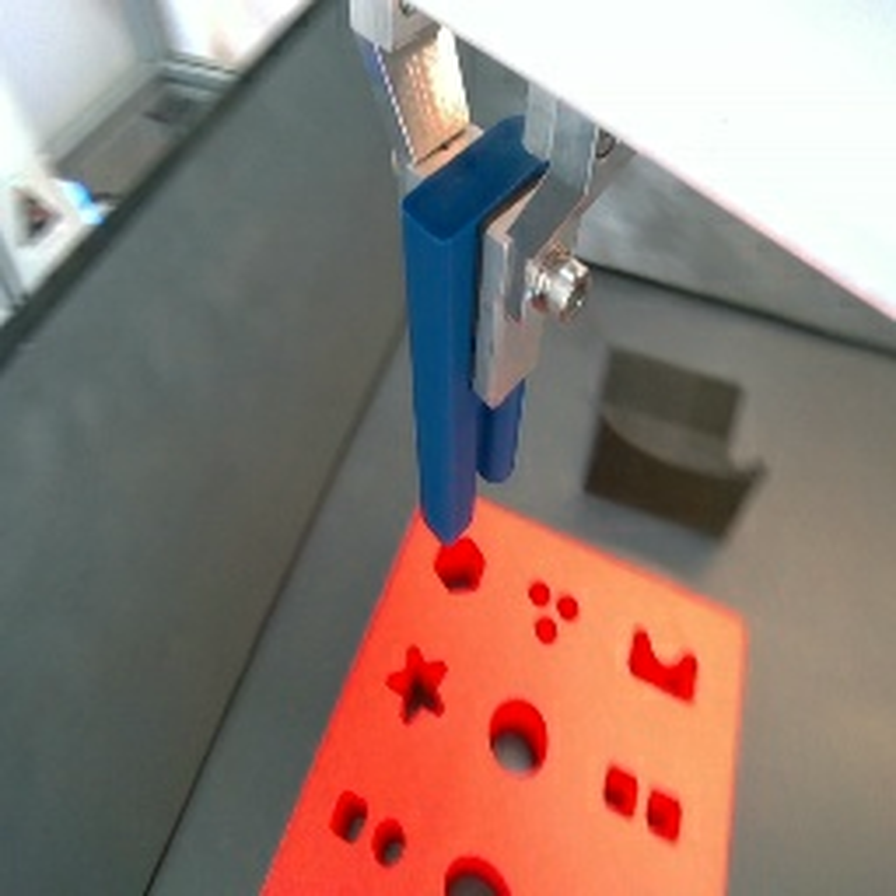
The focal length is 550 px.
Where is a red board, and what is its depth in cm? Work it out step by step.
Pixel: (523, 708)
Endpoints: (344, 695), (738, 729)
Size in pixels = sqrt((738 - 344)^2 + (729 - 695)^2) = 395 px
Physical size ≈ 24.3 cm
Distance from the camera = focal length * physical size / size in pixels = 550 * 24.3 / 395 = 33.8 cm
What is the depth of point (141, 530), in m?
0.364
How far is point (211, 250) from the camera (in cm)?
42.8
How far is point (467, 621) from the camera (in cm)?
36.7
